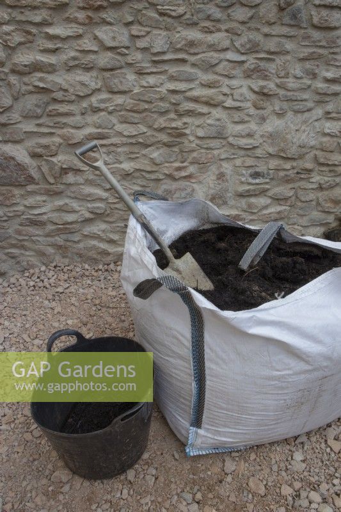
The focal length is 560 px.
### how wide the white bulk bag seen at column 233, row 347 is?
Best guess: 0.88 m.

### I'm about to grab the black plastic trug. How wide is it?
I'd estimate 0.40 m.

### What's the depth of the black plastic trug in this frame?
Depth: 1.94 m.

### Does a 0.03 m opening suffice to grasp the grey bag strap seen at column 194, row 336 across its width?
no

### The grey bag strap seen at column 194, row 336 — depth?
1.93 m or so.

